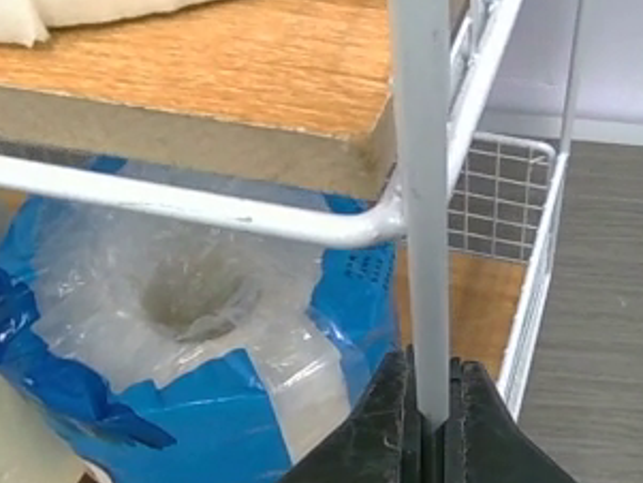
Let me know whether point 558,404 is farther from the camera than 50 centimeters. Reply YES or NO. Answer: NO
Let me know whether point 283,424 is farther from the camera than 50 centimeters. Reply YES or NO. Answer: NO
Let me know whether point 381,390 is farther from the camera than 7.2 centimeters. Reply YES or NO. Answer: YES
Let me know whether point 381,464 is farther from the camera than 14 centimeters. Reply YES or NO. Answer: NO
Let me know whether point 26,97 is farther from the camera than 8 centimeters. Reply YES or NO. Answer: YES
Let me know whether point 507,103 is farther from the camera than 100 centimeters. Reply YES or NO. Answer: NO
